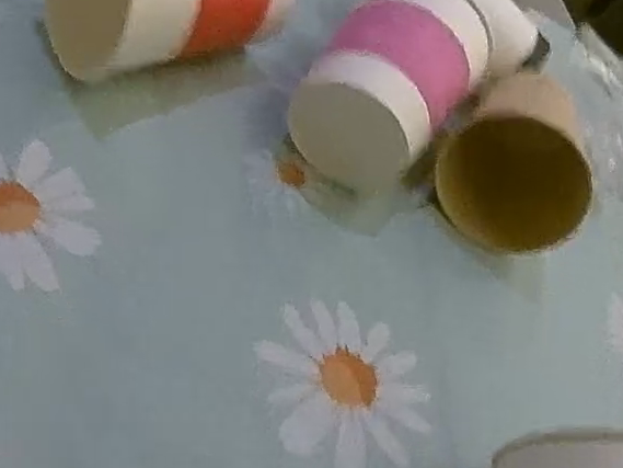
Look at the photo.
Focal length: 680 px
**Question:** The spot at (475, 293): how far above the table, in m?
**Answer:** ~0.000 meters

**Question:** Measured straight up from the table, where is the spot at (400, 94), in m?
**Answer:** ~0.052 meters

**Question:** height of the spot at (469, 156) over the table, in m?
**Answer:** ~0.024 meters

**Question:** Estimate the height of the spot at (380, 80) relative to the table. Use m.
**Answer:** ~0.052 meters

